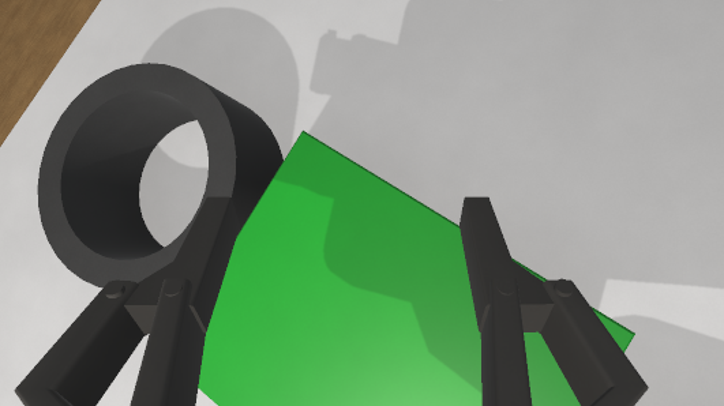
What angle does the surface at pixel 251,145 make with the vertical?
0 degrees
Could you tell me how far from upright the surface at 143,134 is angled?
0 degrees
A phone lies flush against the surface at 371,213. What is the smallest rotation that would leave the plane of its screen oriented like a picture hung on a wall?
90 degrees
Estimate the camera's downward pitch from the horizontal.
74 degrees
